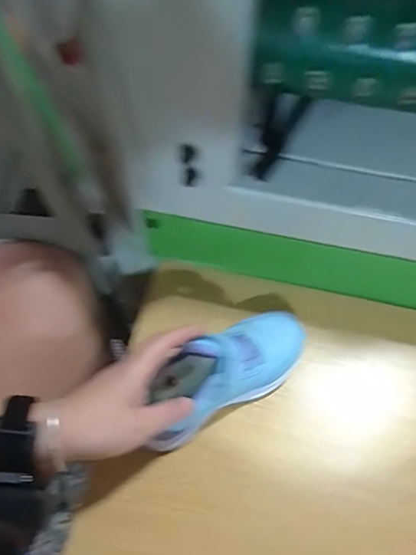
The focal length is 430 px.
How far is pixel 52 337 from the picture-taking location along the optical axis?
0.434 meters

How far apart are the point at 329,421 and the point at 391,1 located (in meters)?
0.345

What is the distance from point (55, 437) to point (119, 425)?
48 millimetres

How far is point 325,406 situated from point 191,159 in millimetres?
274

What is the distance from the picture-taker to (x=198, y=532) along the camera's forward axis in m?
0.371

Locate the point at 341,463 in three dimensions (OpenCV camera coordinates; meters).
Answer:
(0.137, 0.192, 0.407)

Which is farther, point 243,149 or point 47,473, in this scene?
point 243,149

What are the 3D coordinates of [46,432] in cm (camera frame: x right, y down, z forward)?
(-12.3, 11.9, 30.9)

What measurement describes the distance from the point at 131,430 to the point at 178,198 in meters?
0.234

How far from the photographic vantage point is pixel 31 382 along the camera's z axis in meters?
0.427

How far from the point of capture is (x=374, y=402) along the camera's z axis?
445 mm

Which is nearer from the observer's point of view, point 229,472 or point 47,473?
point 47,473

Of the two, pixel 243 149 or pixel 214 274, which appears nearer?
pixel 243 149

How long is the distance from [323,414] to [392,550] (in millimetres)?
146

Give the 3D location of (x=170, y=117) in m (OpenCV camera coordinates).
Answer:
(-0.029, -0.115, 0.375)

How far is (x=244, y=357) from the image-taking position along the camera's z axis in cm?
39.8

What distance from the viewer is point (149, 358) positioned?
1.154ft

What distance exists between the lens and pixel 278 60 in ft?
1.191

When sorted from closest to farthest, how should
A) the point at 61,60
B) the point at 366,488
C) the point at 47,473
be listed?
the point at 47,473, the point at 61,60, the point at 366,488

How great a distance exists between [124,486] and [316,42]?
40.0cm

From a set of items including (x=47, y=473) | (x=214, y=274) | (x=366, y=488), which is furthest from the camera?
(x=214, y=274)

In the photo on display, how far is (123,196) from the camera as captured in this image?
0.457 m

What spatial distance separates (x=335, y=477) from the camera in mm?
398
